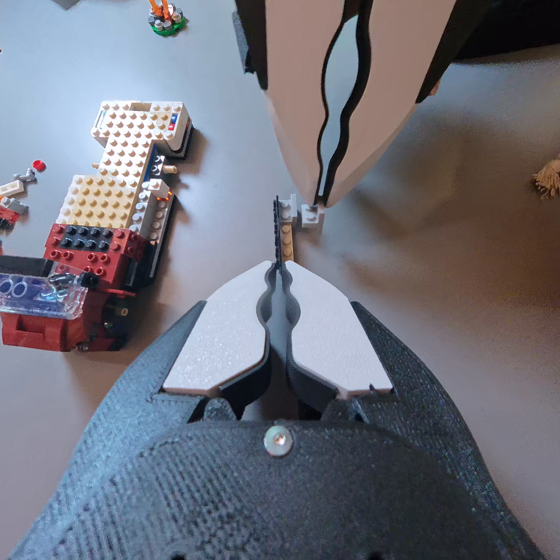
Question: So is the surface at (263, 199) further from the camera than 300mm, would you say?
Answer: no

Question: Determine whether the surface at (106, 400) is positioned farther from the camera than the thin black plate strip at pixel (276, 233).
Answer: no

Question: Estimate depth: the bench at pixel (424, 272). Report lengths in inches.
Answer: approx. 5.8in

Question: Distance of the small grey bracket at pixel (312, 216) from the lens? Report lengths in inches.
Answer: approx. 5.2in

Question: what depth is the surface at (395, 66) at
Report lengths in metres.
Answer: approx. 0.086m

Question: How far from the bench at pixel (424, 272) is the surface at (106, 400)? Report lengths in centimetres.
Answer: approx. 16.5cm

